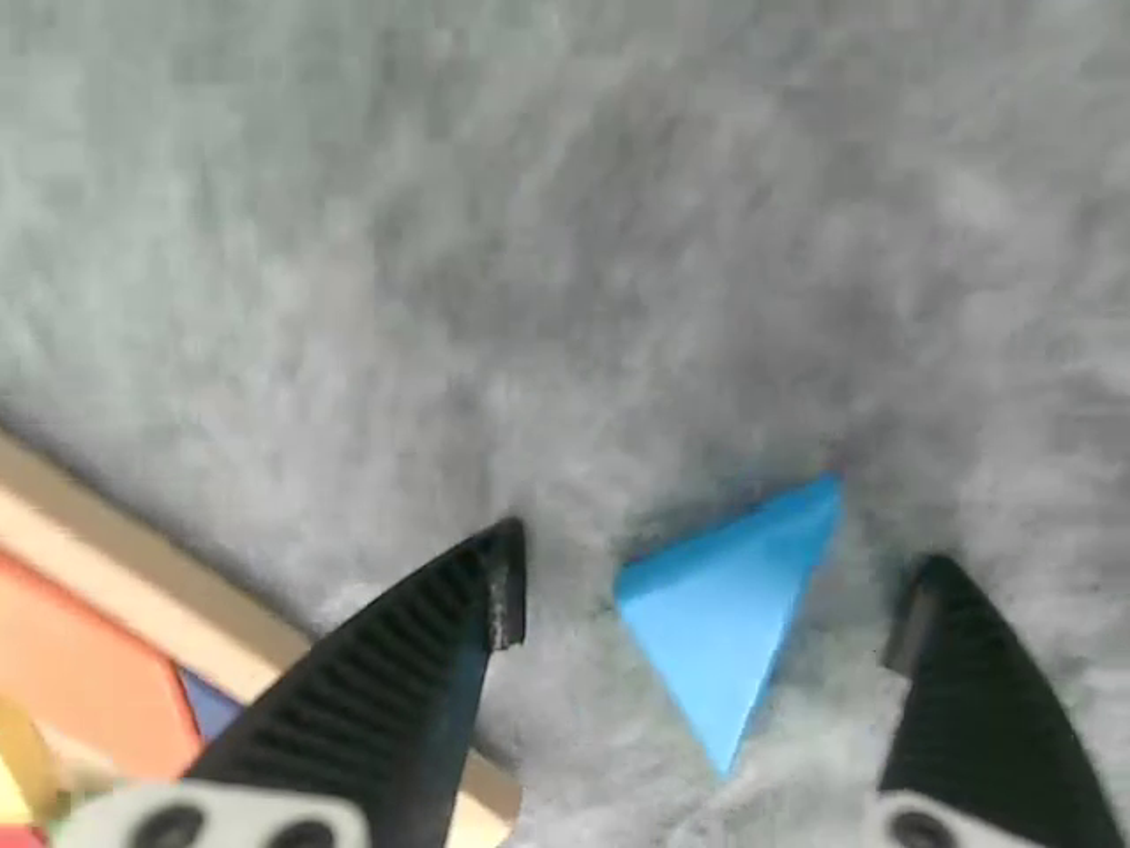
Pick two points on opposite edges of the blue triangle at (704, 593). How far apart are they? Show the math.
Real size ~ 2.4 cm
Edge pixels: (631, 562), (788, 630)
Size in the image = sqrt((788 - 631)**2 + (630 - 562)**2) = 171 px
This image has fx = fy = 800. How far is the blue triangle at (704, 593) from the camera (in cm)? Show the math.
Distance = focal length * real size / size in the image = 800 * 2.4 / 171 = 11.2 cm
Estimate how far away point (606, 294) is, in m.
0.104
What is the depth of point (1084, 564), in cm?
11.0
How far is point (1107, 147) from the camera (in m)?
0.088
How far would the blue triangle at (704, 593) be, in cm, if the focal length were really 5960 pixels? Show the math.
Distance = focal length * real size / size in the image = 5960 * 2.4 / 171 = 83.6 cm
